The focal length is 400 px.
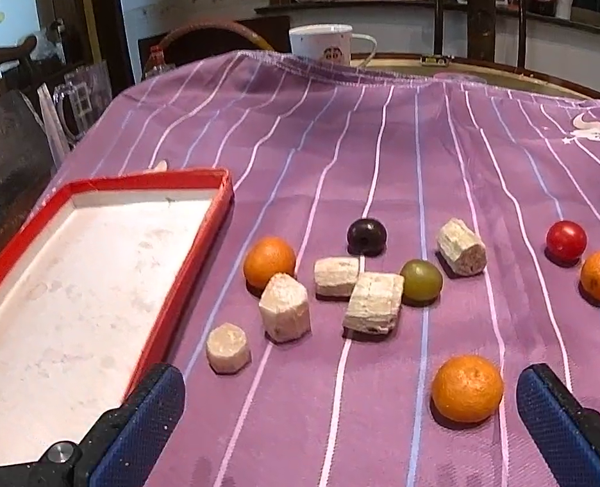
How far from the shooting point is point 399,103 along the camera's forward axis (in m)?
0.505

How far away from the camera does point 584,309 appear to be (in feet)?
0.674

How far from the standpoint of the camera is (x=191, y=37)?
1.650m

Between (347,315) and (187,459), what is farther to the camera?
(347,315)

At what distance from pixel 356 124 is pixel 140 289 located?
0.321 metres

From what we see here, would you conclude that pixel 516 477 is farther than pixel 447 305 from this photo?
No

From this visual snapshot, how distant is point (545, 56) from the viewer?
130.9cm

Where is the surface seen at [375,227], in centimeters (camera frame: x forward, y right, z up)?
(26.9, 5.2, 1.1)

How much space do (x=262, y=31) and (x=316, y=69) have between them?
4.100ft

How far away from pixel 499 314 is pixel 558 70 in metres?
1.688

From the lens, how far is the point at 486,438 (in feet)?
0.512

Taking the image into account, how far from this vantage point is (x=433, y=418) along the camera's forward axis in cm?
17.1

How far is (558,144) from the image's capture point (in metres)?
0.392

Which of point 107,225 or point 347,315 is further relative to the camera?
point 107,225

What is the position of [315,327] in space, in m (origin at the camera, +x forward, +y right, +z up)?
(0.230, 0.008, -0.049)

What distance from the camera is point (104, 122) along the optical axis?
0.484m

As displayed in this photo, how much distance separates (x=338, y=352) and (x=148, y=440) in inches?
5.56
